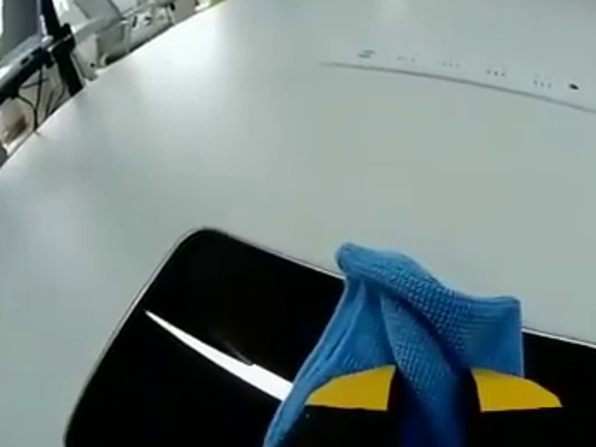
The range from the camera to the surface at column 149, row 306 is 18.0 centimetres.
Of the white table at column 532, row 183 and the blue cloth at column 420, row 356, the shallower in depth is the blue cloth.
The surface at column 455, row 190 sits 18.5 centimetres from the camera.
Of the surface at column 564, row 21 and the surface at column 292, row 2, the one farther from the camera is the surface at column 292, row 2.
